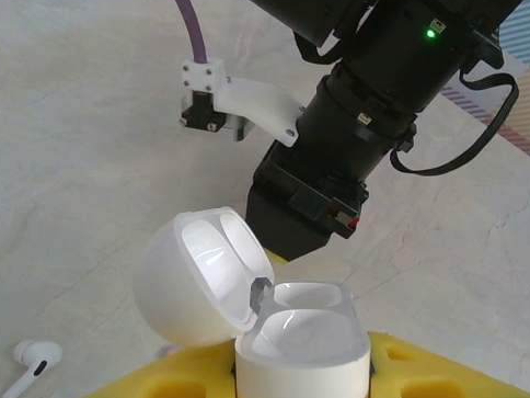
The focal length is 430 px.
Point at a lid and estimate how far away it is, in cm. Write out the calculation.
Pixel: (204, 261)
Endpoints: (170, 221), (232, 337)
Apparent span = √((232 − 170)² + (337 − 221)²) = 132 px
Real span ≈ 1.9 cm
Depth = focal length × real span ÷ apparent span = 430 × 1.9 ÷ 132 = 6.2 cm
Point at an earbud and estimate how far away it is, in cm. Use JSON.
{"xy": [38, 356], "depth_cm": 22.2}
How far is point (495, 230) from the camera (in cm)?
45.2
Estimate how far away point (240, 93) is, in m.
0.26
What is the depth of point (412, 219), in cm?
41.8
